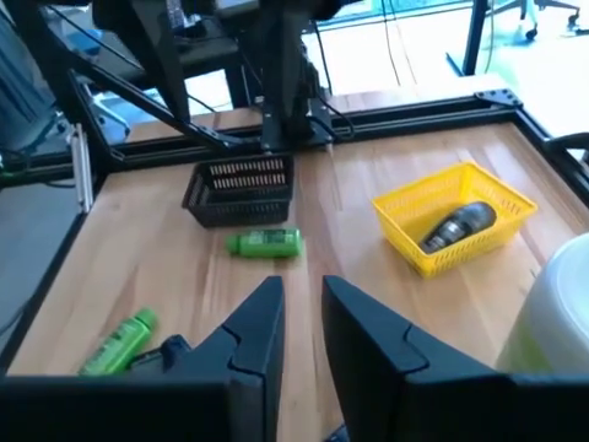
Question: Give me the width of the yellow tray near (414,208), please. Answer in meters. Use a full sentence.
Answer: The real-world width of the yellow tray near (414,208) is close to 0.155 m.

